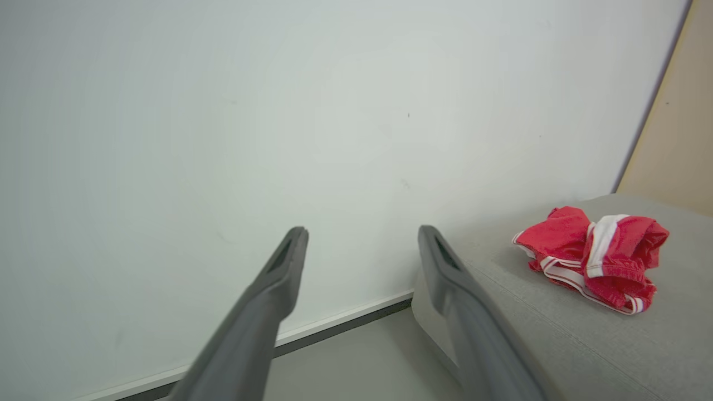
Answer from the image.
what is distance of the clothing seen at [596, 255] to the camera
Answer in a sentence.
The distance between the lens and the clothing seen at [596, 255] is 0.411 m.
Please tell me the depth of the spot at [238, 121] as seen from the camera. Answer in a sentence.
The photo places the spot at [238, 121] at a depth of 0.457 m.
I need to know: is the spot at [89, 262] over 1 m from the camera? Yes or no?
no
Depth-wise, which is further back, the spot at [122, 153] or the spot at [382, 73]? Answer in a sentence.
Comparing how far the spot at [122, 153] and the spot at [382, 73] are from the camera, the farther is the spot at [382, 73].
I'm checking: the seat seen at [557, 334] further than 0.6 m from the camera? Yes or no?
no
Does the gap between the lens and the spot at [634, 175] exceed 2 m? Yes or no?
no
